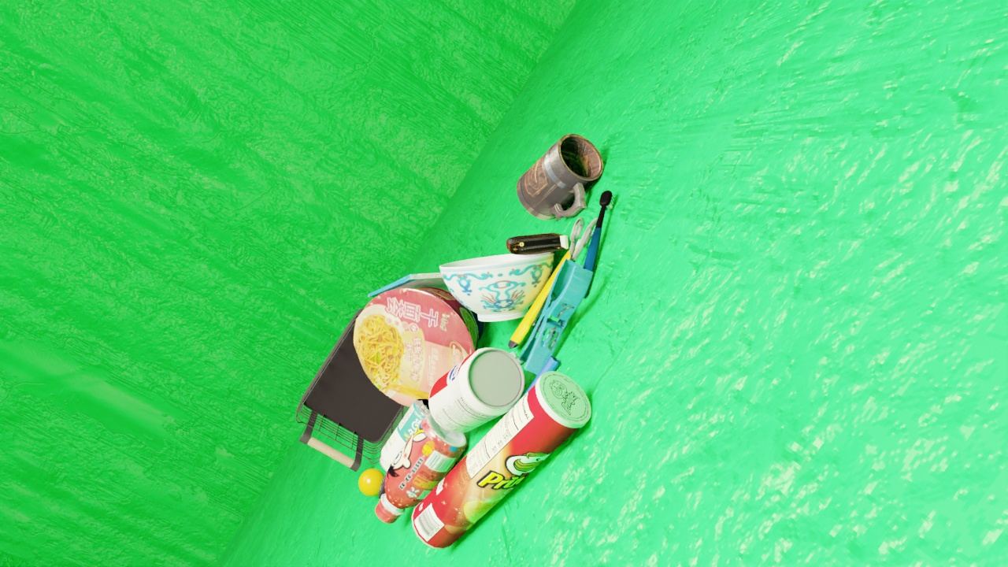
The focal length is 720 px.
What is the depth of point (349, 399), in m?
1.17
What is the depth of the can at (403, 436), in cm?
96.0
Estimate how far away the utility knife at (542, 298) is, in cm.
86.5
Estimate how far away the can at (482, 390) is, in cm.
77.9
